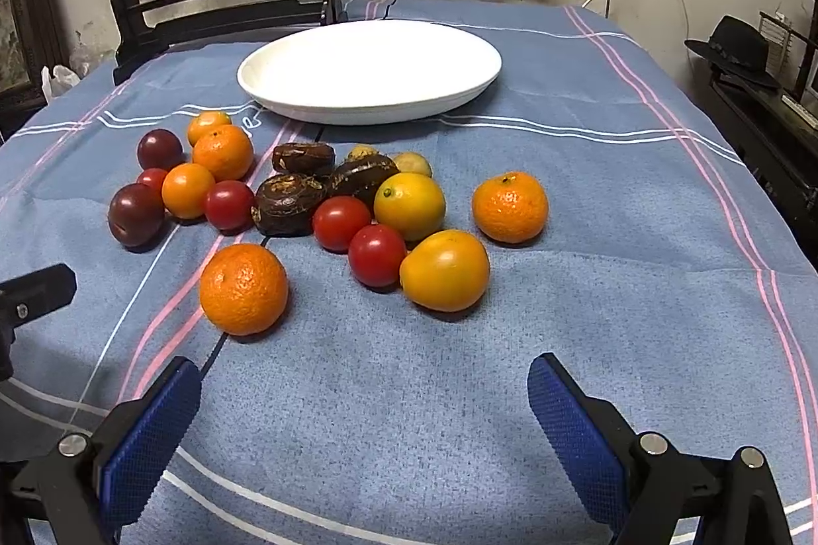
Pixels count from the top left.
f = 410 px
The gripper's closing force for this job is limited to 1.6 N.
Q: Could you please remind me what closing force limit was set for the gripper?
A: The closing force limit is 1.6 N.
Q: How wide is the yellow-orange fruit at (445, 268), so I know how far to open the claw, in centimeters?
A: 4
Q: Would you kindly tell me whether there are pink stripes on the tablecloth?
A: Yes, there are.
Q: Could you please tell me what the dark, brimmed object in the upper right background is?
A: It is a black hat.
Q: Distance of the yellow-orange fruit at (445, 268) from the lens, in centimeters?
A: 17
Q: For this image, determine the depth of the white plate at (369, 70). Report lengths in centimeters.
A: 41
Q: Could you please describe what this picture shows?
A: A robot gripper with blue pads reaches over a table with a blue cloth, where small orange, red, yellow and dark brown fruits and similar items lie in front of an empty white plate.
